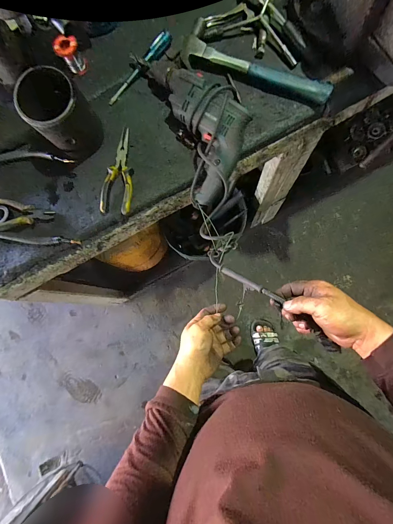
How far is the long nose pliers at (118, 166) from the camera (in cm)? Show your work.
Opposite edges: (128, 128), (121, 214)
True size across the line of sight ≈ 18.8 cm
Size in pixels = sqrt((128 - 121)^2 + (214 - 128)^2) = 86 px
Focal length ≈ 260 px
Depth = focal length * true size / size in pixels = 260 * 18.8 / 86 = 56.8 cm
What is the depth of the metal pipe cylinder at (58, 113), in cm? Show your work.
Opposite edges: (19, 75), (100, 146)
True size across the line of sight ≈ 21.3 cm
Size in pixels = sqrt((100 - 19)^2 + (146 - 75)^2) = 108 px
Depth = focal length * true size / size in pixels = 260 * 21.3 / 108 = 51.3 cm
